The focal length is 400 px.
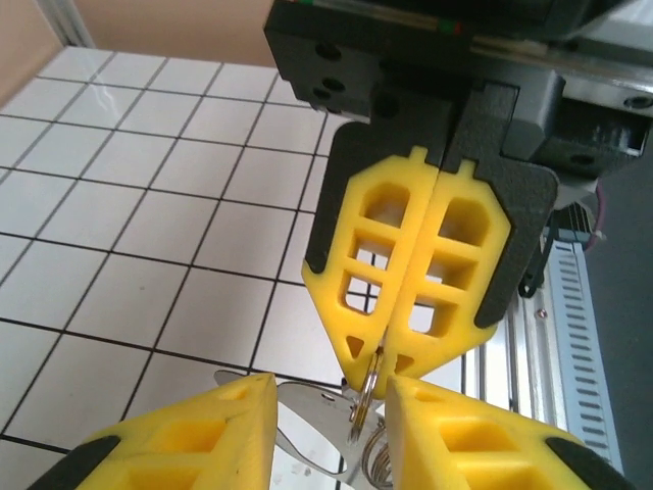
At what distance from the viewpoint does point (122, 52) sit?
70.7cm

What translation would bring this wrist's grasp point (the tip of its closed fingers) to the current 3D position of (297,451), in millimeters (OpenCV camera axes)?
(-24, 139, 247)

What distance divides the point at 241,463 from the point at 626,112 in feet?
0.41

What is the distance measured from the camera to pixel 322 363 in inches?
15.23

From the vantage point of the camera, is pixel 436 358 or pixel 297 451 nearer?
pixel 436 358

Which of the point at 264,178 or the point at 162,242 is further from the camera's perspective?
the point at 264,178

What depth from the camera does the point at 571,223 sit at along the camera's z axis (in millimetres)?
477

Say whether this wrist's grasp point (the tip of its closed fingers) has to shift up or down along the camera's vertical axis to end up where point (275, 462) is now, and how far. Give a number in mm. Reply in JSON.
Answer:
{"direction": "down", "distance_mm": 148}

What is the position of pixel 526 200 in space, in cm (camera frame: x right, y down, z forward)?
(4.6, -1.1, 9.1)

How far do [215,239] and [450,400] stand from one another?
1.396 feet

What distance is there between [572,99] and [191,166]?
1.651ft

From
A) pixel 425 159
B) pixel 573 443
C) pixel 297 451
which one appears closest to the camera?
pixel 573 443

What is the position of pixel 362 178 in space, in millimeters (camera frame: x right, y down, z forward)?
(9, -17, 97)

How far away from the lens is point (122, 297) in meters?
0.43

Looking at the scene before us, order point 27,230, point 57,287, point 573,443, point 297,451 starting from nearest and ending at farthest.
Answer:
point 573,443 → point 297,451 → point 57,287 → point 27,230

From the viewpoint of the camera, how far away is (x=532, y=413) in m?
0.36

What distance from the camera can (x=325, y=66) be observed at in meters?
0.11

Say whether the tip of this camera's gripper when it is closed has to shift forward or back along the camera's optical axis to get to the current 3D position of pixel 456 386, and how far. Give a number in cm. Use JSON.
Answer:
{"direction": "forward", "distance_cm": 27.9}

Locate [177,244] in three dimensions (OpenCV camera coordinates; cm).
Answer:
(-17.2, -0.3, 46.9)

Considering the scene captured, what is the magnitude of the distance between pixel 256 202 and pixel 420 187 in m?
0.42

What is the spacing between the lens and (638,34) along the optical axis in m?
0.09

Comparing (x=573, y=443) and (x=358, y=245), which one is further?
(x=358, y=245)

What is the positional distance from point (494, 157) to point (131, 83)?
707mm

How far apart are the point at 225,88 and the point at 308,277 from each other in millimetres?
614

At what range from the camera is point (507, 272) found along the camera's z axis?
0.310 feet

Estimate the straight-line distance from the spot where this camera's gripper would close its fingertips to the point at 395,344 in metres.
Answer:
0.02

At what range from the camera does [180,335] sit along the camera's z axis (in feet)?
1.33
